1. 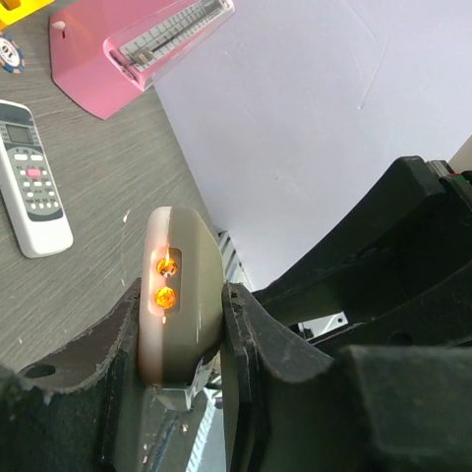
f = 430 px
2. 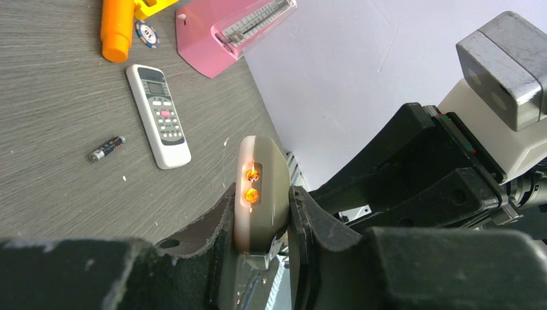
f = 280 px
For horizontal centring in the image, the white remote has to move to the right.
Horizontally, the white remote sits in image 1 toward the left.
